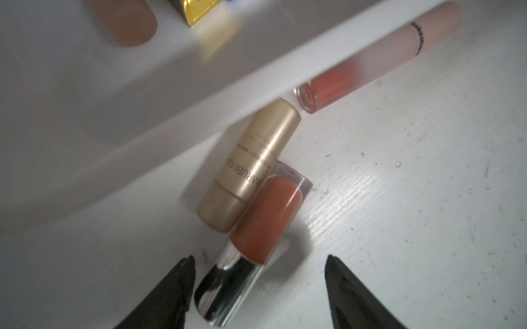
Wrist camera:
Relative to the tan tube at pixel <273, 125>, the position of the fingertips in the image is lower.
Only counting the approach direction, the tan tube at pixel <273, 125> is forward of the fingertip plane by 0.023 metres.
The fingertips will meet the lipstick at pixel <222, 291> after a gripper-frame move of 0.018 metres left, 0.002 metres down and 0.011 metres back.
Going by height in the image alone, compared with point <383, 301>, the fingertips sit higher.
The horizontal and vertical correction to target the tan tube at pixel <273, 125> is 0.006 metres right and 0.063 metres up.
